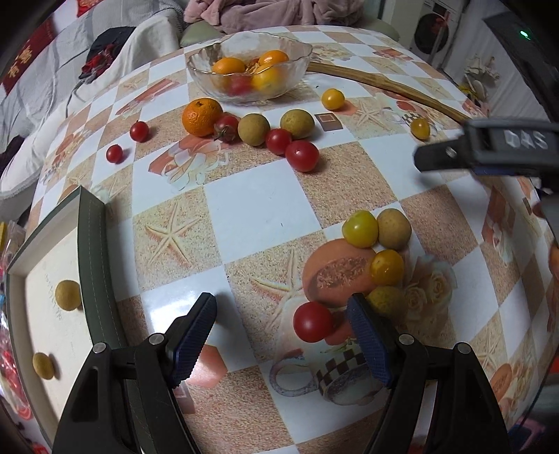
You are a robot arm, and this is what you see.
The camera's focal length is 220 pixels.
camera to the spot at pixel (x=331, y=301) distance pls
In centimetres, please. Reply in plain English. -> Somewhere near 12.1cm.
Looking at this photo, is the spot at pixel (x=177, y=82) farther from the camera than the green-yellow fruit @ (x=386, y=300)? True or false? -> true
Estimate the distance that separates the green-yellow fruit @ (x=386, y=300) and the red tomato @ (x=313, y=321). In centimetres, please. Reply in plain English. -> Looks like 4.1cm.
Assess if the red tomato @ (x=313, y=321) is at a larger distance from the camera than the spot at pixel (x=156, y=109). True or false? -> false
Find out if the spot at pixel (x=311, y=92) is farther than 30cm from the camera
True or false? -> false
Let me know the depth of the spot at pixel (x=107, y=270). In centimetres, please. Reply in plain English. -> Its depth is about 12.5cm.
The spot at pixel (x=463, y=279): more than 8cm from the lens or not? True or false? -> true
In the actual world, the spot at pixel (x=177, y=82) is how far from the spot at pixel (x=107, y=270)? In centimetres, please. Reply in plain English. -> approx 25.7cm
